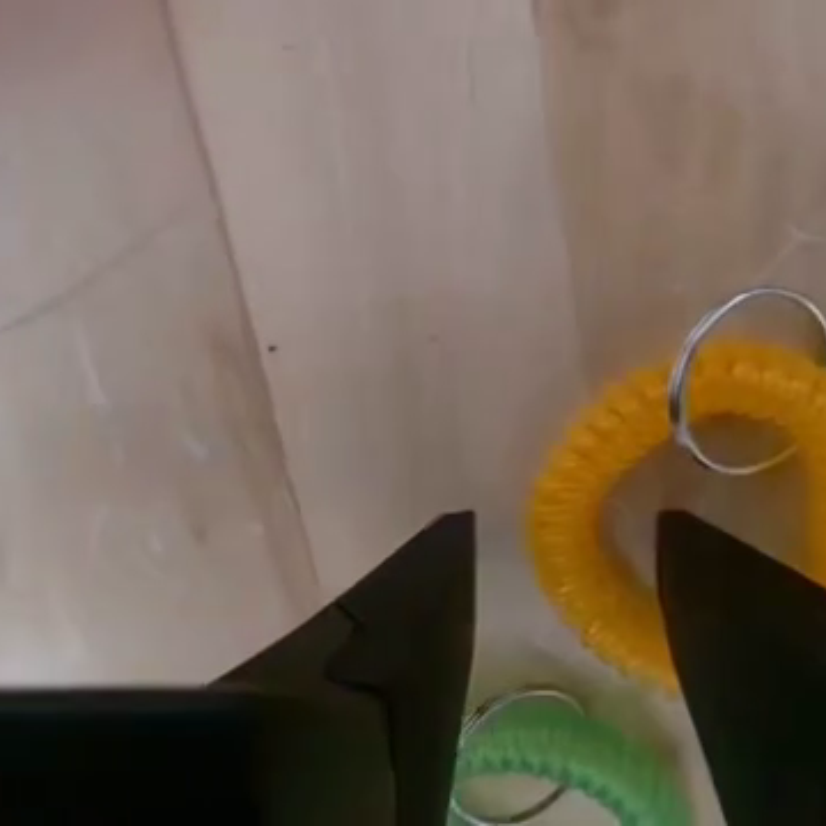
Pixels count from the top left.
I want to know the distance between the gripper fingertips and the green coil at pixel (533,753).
32 millimetres.
